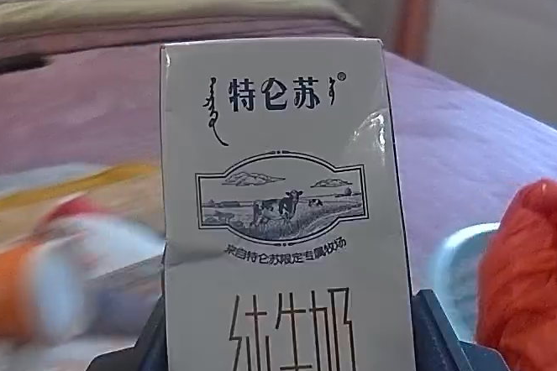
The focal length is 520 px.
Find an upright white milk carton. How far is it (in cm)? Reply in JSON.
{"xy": [291, 320], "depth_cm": 10.3}
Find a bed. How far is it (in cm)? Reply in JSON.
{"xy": [98, 118], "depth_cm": 101.9}
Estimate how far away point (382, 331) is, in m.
0.104
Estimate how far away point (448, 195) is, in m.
0.914
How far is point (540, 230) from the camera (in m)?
0.180
